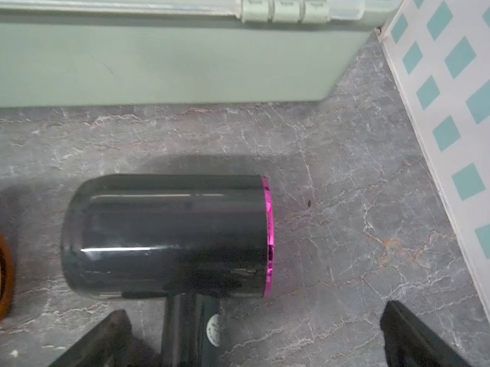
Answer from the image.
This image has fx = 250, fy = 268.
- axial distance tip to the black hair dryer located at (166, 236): 1.9 inches
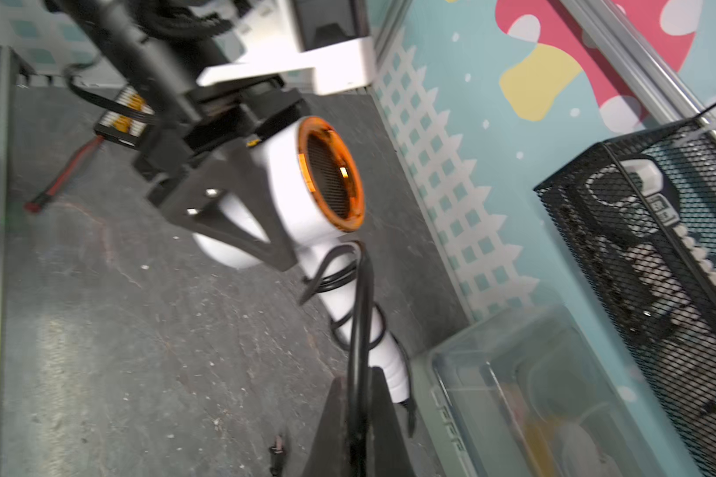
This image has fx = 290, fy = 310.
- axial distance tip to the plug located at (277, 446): 7.2 inches
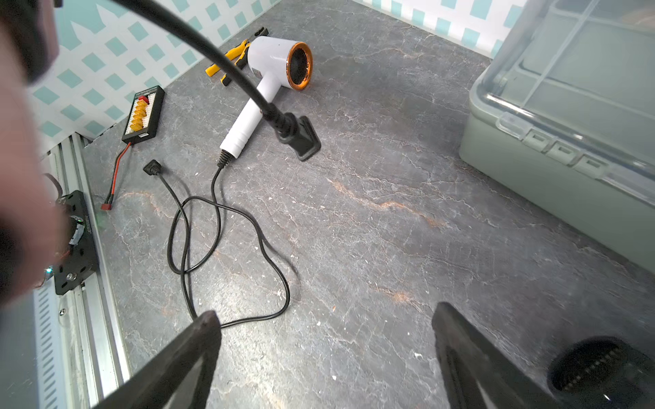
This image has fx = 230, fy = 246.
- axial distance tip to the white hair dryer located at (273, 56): 16.2 inches
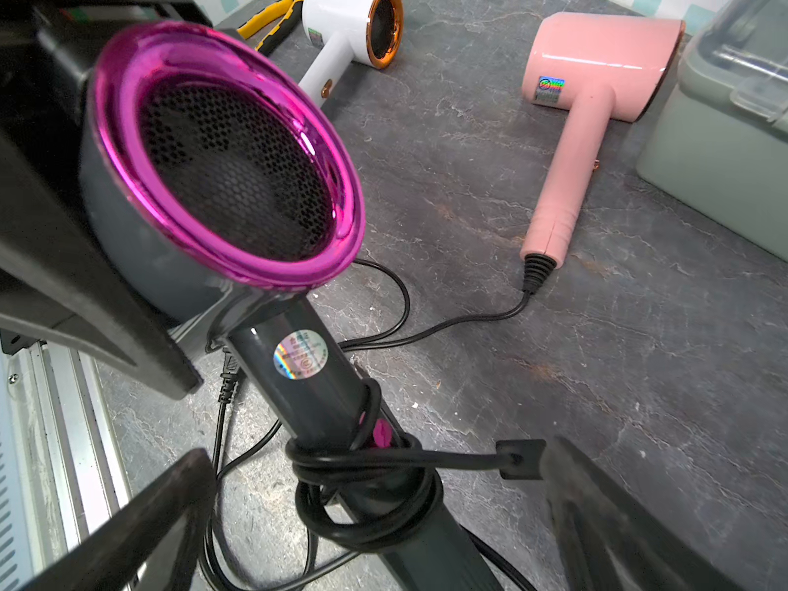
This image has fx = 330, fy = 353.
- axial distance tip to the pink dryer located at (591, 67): 11.2 inches
